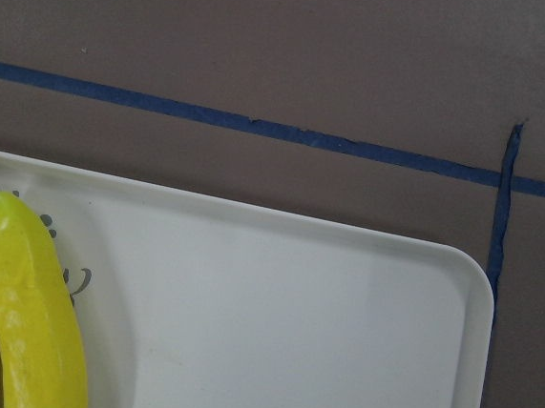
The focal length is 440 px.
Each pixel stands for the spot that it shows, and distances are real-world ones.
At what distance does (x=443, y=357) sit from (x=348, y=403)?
6.3 cm

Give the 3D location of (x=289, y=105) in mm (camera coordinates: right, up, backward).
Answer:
(11, 62, -278)

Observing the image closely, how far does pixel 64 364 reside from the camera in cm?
22.4

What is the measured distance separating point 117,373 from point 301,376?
0.344 feet

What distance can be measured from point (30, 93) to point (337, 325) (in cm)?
23.1

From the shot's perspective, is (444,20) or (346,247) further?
(444,20)

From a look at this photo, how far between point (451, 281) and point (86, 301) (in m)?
0.217

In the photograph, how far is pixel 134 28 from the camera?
27.6 cm

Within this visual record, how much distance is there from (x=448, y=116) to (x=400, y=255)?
0.096m

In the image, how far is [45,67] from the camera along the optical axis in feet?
0.884

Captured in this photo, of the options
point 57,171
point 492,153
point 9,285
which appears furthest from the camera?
point 492,153

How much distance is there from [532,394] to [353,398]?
0.366 ft

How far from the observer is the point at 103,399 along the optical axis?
9.87 inches

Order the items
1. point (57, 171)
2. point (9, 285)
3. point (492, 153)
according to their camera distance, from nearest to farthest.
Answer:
point (9, 285)
point (57, 171)
point (492, 153)

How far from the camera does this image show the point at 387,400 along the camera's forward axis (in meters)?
0.261

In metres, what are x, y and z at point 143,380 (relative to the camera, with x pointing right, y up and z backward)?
(-0.073, -0.101, -0.253)

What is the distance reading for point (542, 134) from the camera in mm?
288

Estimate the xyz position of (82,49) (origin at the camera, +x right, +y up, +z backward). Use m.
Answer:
(-0.117, 0.096, -0.272)

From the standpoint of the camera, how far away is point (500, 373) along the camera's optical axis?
27.0 centimetres

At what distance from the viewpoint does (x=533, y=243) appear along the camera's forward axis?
280 millimetres

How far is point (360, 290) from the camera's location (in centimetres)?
26.6

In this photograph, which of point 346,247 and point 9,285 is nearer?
point 9,285
